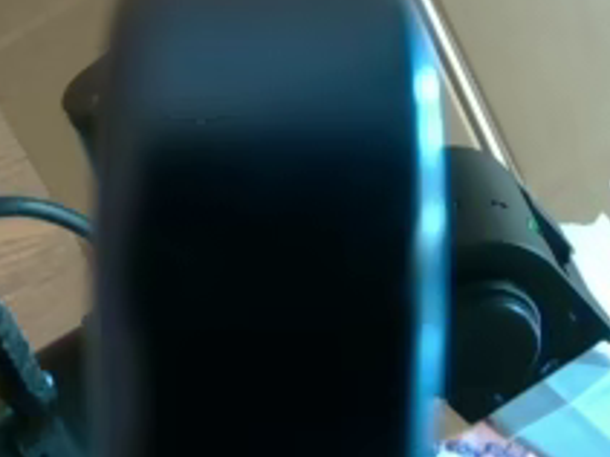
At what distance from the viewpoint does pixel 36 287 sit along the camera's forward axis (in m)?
0.89

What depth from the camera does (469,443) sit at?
3.452 ft

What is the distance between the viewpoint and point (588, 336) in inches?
12.14

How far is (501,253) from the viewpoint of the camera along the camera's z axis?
0.940ft

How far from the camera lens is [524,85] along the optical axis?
0.95m

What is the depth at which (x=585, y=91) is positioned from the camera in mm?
948

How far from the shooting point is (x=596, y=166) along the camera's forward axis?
96.0 cm

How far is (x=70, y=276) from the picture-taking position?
968mm

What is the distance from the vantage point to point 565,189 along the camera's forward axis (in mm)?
968
